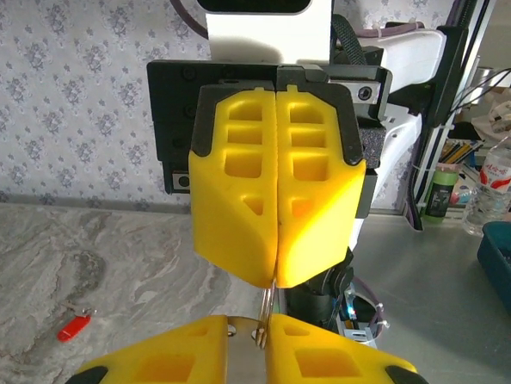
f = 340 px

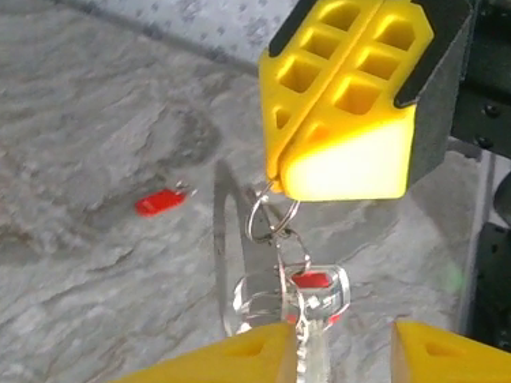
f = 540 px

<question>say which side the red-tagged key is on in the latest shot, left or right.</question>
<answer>left</answer>
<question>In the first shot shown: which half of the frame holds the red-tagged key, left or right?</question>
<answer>left</answer>
